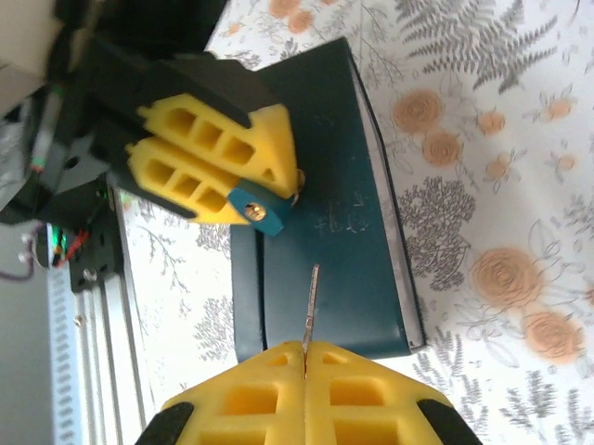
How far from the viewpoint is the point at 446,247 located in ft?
0.855

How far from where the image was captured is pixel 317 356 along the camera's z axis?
0.267 ft

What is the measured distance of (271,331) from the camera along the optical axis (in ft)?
0.520

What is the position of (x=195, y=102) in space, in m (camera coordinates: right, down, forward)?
(-0.036, -0.042, 0.127)

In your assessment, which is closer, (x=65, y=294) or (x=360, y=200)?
(x=360, y=200)

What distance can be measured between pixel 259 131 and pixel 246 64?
0.309m

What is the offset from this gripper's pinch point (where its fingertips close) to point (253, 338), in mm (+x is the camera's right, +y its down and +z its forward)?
(-21, 16, 67)

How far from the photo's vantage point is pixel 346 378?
0.234 ft

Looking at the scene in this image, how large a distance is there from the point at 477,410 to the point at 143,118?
24.9 centimetres

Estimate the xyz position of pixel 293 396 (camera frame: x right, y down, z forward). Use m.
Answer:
(-0.001, 0.032, 0.065)

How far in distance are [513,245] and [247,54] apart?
1.084 ft

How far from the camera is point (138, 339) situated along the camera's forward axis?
35.3 centimetres

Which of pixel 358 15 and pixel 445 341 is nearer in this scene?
pixel 445 341

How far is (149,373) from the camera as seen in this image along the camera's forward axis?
0.337 m

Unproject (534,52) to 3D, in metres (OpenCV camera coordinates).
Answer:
(0.180, -0.130, 0.274)

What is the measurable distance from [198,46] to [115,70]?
0.045m

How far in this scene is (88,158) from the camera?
0.135 m

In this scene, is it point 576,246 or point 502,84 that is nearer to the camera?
point 576,246

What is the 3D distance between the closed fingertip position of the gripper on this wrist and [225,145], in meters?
0.083

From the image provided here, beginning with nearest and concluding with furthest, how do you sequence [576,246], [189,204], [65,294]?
[189,204] → [576,246] → [65,294]

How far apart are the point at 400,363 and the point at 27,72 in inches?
10.07

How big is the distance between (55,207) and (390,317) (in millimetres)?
383

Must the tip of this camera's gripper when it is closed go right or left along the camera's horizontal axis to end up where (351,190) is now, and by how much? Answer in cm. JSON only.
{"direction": "right", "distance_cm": 2.2}

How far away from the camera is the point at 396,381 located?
6.9cm

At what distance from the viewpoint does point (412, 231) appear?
0.274m

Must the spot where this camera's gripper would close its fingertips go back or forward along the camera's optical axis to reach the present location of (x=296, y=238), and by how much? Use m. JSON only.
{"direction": "forward", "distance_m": 0.073}

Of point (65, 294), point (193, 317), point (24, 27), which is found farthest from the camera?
point (65, 294)
